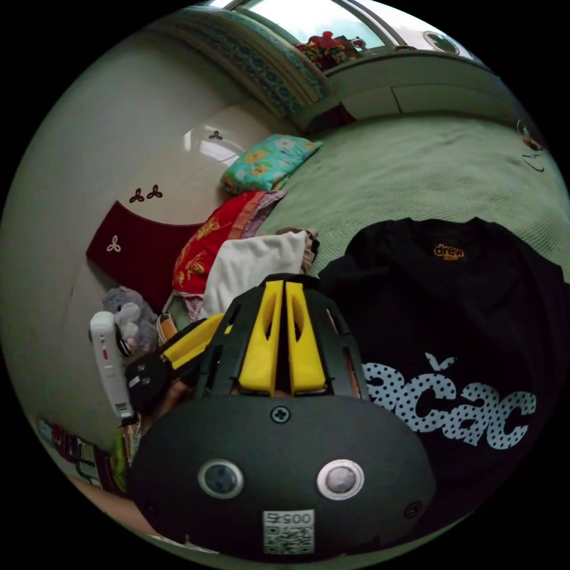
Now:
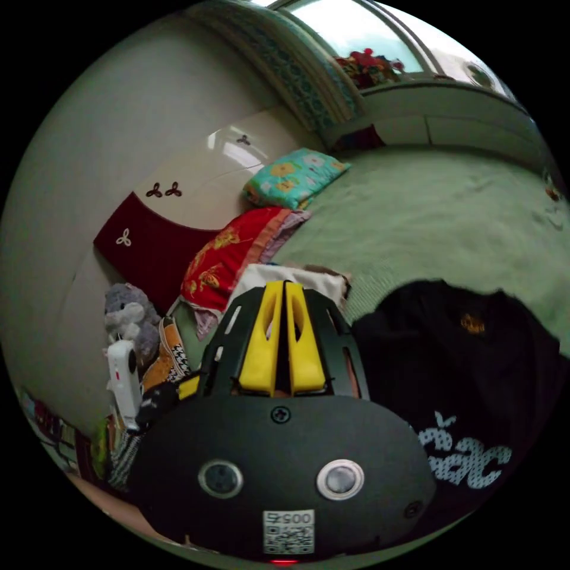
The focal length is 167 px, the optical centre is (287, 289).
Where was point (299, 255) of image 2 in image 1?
[275, 229]
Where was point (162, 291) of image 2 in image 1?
[155, 289]
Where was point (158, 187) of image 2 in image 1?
[140, 192]
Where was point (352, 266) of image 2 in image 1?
[322, 226]
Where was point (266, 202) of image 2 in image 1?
[242, 189]
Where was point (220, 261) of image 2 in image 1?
[203, 249]
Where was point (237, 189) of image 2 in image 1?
[215, 182]
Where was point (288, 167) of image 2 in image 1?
[260, 153]
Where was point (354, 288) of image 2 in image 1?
[323, 244]
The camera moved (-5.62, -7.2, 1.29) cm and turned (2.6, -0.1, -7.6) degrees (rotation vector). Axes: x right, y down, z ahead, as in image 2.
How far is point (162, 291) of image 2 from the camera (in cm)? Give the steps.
In image 1: (155, 289)
Lens distortion: too large to triangulate
Depth by eye ≈ 75.0 cm
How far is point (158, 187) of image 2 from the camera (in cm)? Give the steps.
In image 1: (140, 192)
Lens distortion: too large to triangulate
Depth by eye ≈ 62.4 cm
